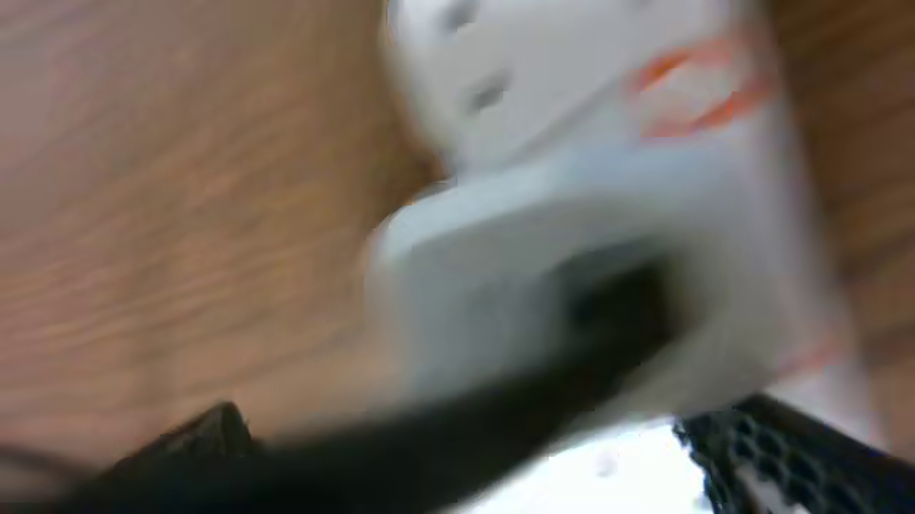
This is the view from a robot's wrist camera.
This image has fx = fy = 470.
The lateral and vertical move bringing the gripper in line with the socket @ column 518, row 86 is 1.4 centimetres right and 6.2 centimetres up.
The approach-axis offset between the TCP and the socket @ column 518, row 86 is 3.6 centimetres.
